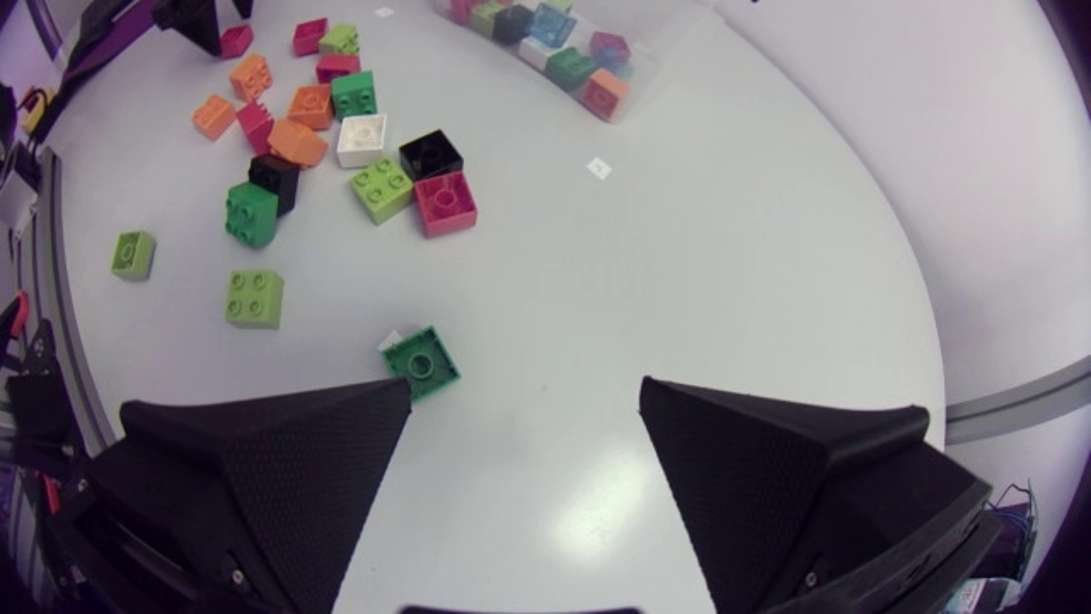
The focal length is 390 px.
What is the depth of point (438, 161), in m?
0.23
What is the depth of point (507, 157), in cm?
27.0
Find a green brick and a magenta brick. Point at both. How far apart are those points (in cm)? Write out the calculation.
Green brick: at (418, 360), depth ≈ 19.6 cm
Magenta brick: at (445, 205), depth ≈ 23.5 cm
Offset across the image ≈ 9.0 cm
Depth offset = 23.5 - 19.6 = 3.9 cm
Distance = sqrt(offset across the image^2 + depth offset^2) = sqrt(9.0^2 + 3.9^2) = 9.8 cm
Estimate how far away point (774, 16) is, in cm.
40.0
